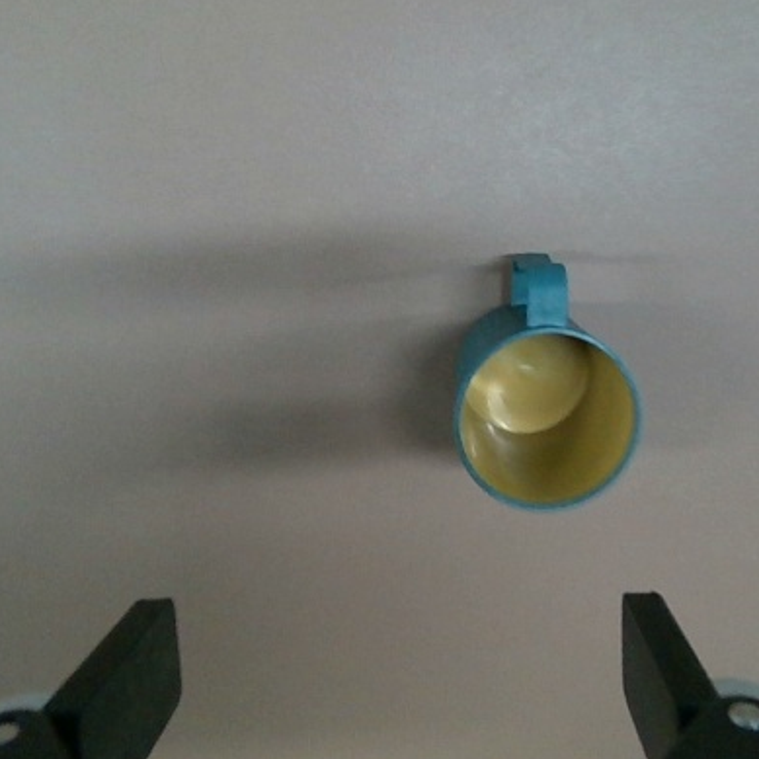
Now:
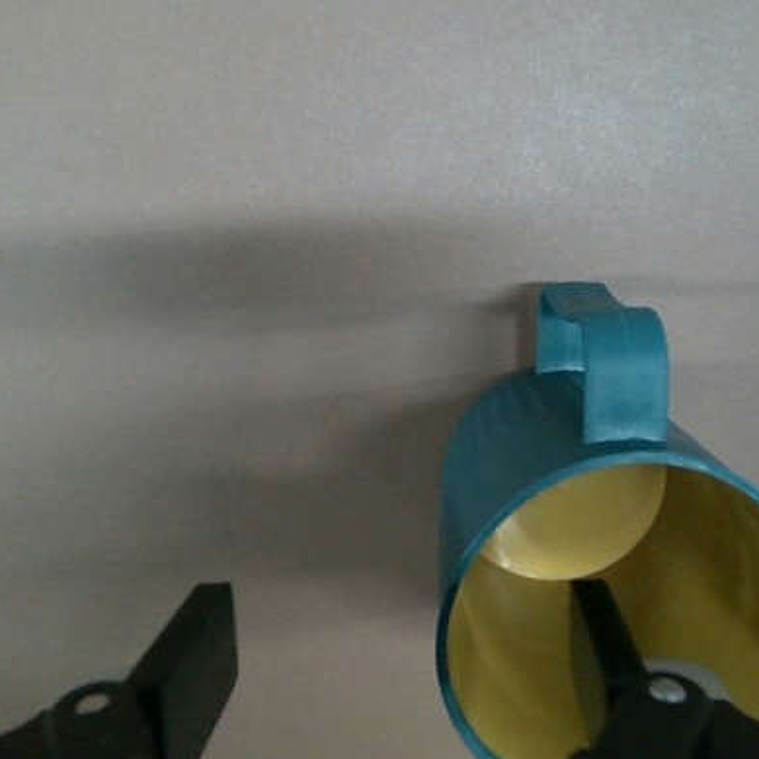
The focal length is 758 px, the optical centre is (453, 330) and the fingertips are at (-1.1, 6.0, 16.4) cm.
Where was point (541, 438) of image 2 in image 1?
[509, 328]
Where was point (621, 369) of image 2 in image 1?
[545, 291]
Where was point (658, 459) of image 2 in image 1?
[559, 332]
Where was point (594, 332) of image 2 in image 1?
[533, 273]
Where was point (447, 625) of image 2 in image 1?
[459, 430]
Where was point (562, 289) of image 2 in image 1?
[524, 257]
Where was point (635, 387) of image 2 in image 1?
[551, 299]
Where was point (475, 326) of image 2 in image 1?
[477, 279]
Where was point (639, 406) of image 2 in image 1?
[553, 309]
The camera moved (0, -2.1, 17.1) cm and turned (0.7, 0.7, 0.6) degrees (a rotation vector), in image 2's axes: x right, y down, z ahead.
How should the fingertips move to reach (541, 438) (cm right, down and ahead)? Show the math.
Match in image 1: (509, 328)
Lens distortion: small
With the camera's turn undone = (509, 328) rotated by (-0.7, -0.7, -0.6) degrees = (500, 337)
Parallax in y = 337 − 438 = -101 px
Pixels from centre = 337 − 330 = 7 px
Depth = (focal length × move down − pixels from centre × move ahead) / parallax = (758 × (-2.1) − 7 × 17.1) / (-101) = (-1591.8 − 119.7) / (-101) = -1711.5 / (-101) = 16.9 cm
Right of the camera = (x − centre x) × depth / focal length = (541 − 453) × 16.9 / 758 = 2.0 cm
Down from the camera = (y − centre y) × depth / focal length = (438 − 330) × 16.9 / 758 = 2.4 cm
From the fingertips = (right, down, depth) − fingertips = (2.0, 2.4, 16.9) − (-1.1, 6.0, 16.4) = (3.1, -3.6, 0.5) cm
Would closing now pinch that exact spot? no
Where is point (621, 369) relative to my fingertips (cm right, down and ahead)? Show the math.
Match in image 1: (545, 291)
Lens distortion: small
With the camera's turn undone = (545, 291) rotated by (-0.7, -0.7, -0.6) degrees = (535, 299)
Parallax in x = 535 − 621 = -86 px
Pixels from centre = 535 − 453 = 82 px
Depth = (focal length × move right − pixels from centre × move ahead) / parallax = (758 × 0 − 82 × 17.1) / (-86) = (0 − 1402.2) / (-86) = -1402.2 / (-86) = 16.3 cm
Right of the camera = (x − centre x) × depth / focal length = (621 − 453) × 16.3 / 758 = 3.6 cm
Down from the camera = (y − centre y) × depth / focal length = (369 − 330) × 16.3 / 758 = 0.8 cm
From the fingertips = (right, down, depth) − fingertips = (3.6, 0.8, 16.3) − (-1.1, 6.0, 16.4) = (4.7, -5.2, -0.1) cm
Would closing now pinch that exact spot? no
